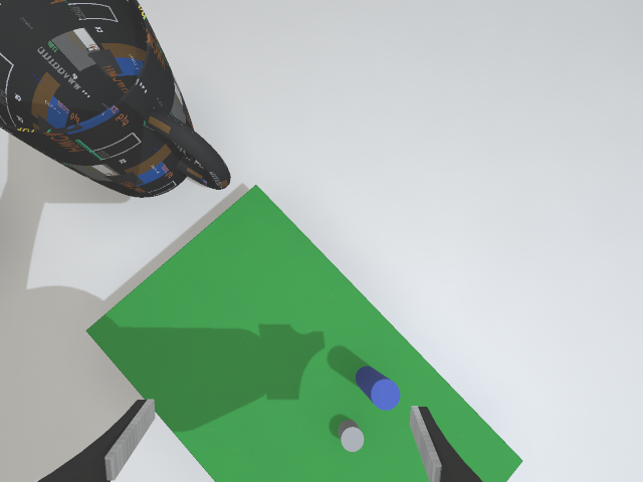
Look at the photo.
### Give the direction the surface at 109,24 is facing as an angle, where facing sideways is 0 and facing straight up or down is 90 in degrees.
2

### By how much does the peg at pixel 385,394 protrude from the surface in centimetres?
4.4

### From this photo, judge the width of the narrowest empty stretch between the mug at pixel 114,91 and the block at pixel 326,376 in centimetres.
1.0

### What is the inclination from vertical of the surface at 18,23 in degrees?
1

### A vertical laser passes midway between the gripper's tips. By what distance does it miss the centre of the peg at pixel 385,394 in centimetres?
4.3

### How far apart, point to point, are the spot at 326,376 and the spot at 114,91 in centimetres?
22.1

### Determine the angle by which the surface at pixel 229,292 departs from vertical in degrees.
90

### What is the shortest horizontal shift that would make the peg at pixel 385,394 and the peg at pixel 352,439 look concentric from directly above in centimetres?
2.8

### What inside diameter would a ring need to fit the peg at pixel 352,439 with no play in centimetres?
1.1

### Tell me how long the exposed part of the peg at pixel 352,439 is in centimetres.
1.4

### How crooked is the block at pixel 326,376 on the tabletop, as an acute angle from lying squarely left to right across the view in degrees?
46

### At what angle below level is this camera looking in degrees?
78

